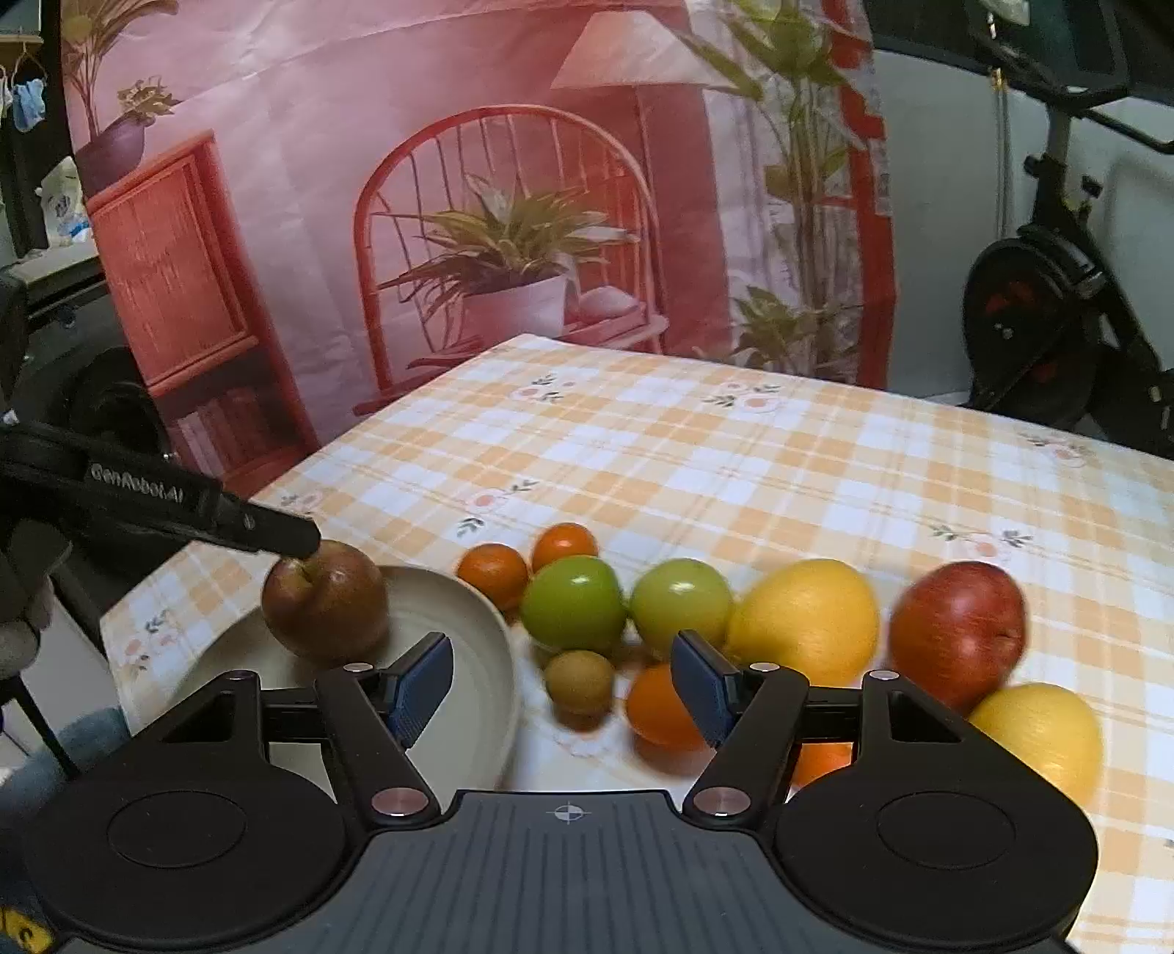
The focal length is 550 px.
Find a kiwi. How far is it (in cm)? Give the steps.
Pixel: (580, 682)
Edges: (543, 678), (613, 688)
Size in the image = √((613 − 543)² + (688 − 678)²) = 71 px
Real size ≈ 2.9 cm
Depth = focal length × real size / size in the image = 550 × 2.9 / 71 = 22.5 cm
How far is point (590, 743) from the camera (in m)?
0.210
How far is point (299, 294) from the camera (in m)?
0.598
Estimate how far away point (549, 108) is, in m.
0.562
